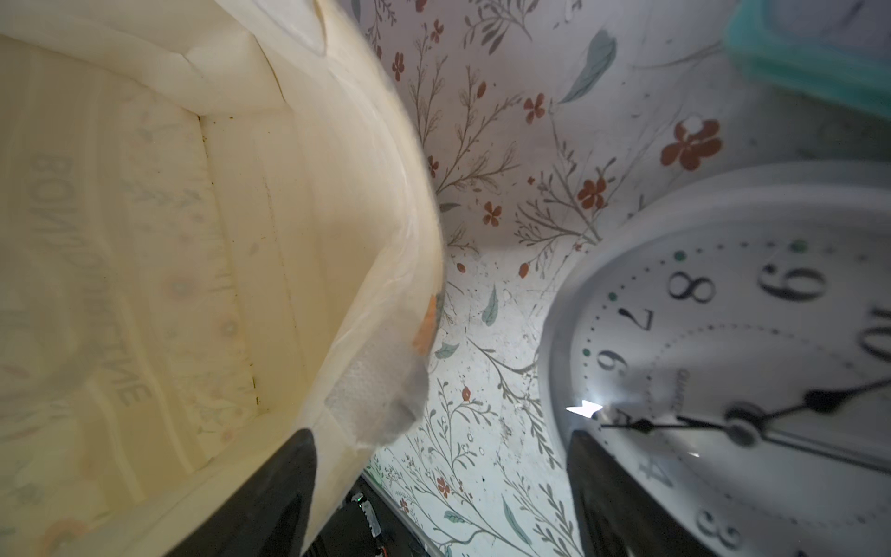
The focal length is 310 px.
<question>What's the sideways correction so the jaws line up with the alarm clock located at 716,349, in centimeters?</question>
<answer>6.8 centimeters to the right</answer>
